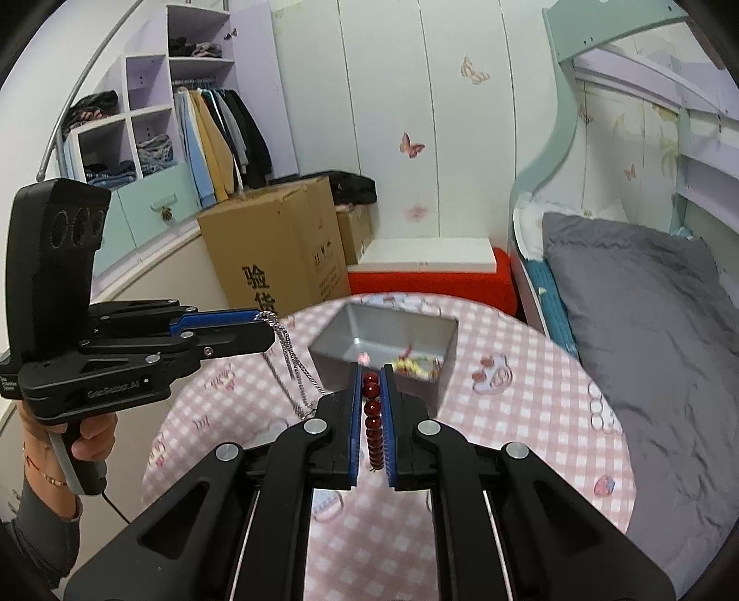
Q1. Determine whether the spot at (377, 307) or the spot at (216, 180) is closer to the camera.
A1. the spot at (377, 307)

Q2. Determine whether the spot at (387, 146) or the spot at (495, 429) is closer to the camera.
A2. the spot at (495, 429)

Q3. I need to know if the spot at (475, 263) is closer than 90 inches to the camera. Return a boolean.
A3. true

